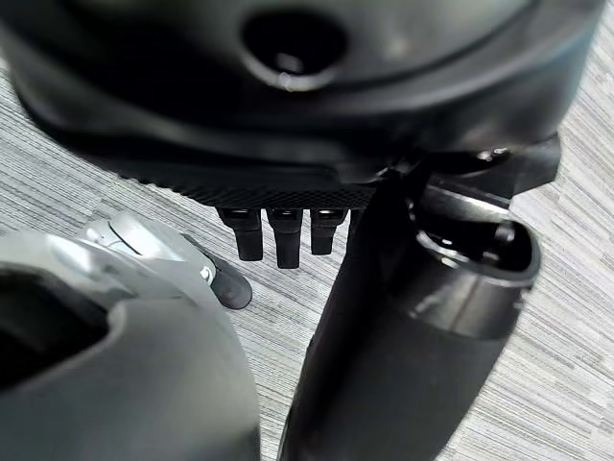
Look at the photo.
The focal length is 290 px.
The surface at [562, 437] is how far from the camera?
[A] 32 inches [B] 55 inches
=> A
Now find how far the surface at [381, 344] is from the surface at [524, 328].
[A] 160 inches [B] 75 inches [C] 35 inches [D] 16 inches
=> C
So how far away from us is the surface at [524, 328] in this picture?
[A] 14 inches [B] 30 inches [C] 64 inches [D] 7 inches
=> B
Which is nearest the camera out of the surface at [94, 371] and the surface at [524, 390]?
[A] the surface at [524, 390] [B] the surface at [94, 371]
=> B
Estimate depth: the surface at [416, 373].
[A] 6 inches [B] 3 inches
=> B
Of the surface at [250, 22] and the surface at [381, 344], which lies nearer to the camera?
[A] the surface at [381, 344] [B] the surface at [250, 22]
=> B
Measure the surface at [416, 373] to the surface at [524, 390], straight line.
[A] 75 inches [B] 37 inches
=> B
